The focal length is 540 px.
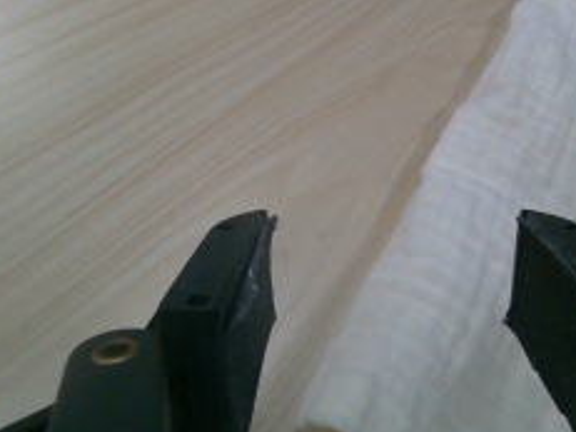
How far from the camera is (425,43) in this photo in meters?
0.24

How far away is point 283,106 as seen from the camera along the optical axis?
210 millimetres

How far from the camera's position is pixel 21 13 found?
0.22 meters

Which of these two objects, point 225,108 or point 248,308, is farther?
point 225,108

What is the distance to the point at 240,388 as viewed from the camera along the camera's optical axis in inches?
3.08

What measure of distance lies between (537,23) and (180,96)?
17.3cm

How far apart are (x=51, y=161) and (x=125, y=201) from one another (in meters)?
0.03

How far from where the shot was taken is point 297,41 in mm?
233

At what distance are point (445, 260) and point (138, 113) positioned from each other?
11.8cm

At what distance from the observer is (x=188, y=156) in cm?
19.1

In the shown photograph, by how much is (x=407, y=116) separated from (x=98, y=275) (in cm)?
13.1

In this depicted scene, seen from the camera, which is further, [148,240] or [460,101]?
[460,101]

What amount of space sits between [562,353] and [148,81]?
0.571ft

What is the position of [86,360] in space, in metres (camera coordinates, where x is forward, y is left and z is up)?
(0.070, 0.025, -0.018)

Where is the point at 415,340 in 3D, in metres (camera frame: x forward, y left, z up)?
(0.157, -0.038, -0.037)

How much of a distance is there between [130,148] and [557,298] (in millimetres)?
148

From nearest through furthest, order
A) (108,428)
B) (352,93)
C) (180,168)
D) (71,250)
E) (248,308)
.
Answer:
(108,428) < (248,308) < (71,250) < (180,168) < (352,93)

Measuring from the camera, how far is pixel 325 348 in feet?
0.52

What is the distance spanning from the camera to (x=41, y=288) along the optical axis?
0.16 m

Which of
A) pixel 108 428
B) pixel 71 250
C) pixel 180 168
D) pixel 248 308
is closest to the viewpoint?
pixel 108 428

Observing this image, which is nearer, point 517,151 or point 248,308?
point 248,308

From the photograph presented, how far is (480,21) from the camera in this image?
0.26 meters

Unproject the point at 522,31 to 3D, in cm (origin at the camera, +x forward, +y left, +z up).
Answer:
(24.4, -11.0, 8.7)
